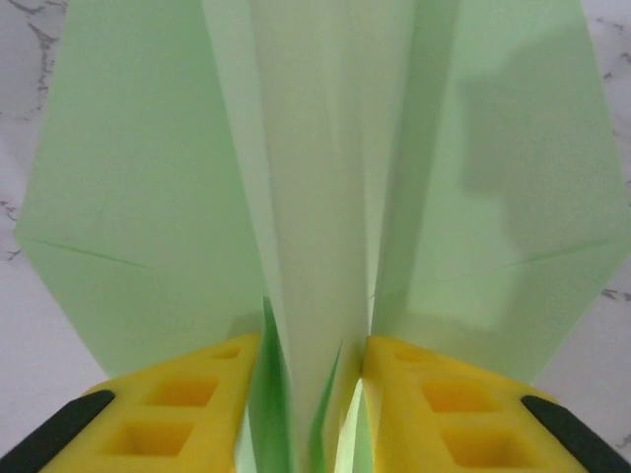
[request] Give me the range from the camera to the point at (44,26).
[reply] About 0.091 m from the camera.
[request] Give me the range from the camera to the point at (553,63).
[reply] About 0.084 m from the camera.
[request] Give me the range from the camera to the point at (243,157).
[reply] About 0.089 m from the camera.
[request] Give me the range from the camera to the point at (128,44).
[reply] About 0.089 m from the camera.
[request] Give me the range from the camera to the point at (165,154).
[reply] About 0.091 m from the camera.
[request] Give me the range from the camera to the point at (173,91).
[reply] About 0.089 m from the camera.
